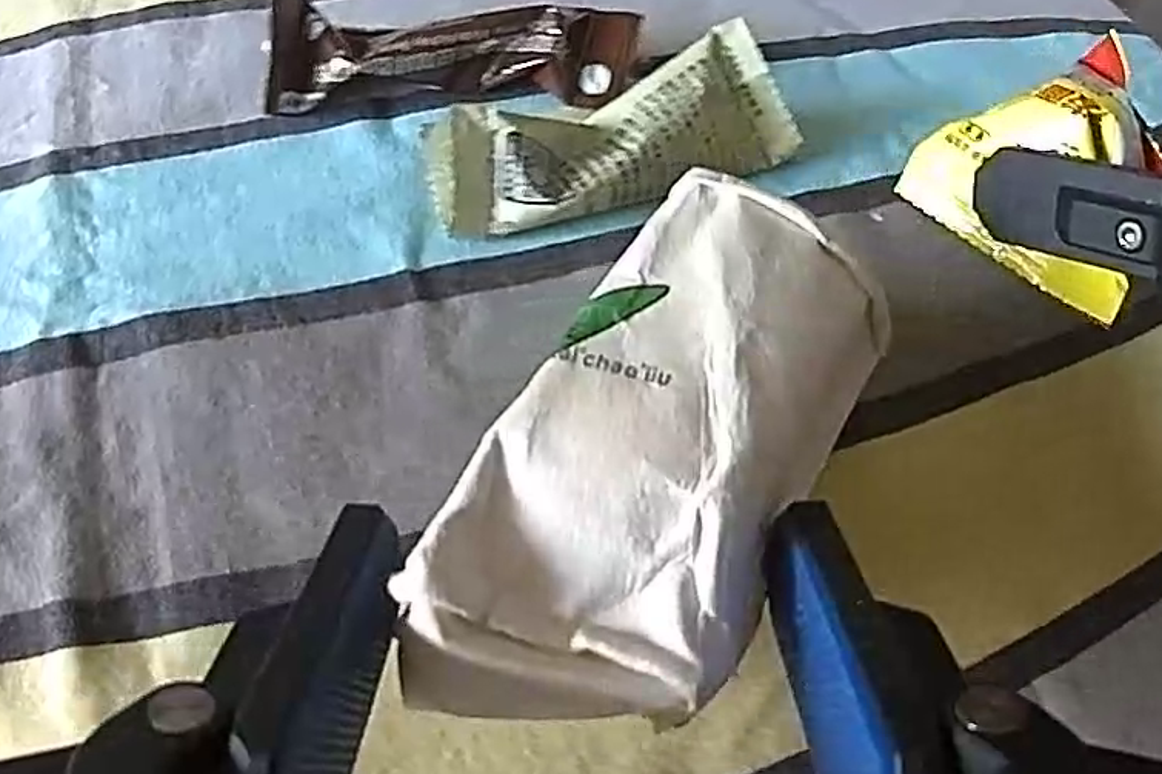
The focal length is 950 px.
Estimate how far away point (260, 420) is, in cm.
14.7
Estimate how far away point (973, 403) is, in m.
0.17
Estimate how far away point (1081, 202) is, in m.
0.15
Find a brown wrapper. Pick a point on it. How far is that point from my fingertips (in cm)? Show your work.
Where the fingertips would meet: pixel (577, 527), depth ≈ 13.1 cm
Brown wrapper: pixel (579, 53), depth ≈ 20.3 cm
Ahead = object depth - fingertip depth = 20.3 - 13.1 = 7.2 cm
Right of the fingertips ≈ 0.0 cm
Down from the fingertips ≈ -8.4 cm
Distance = √(ahead² + right² + down²) = √(7.2² + 0.0² + (-8.4)²) = 11.1 cm
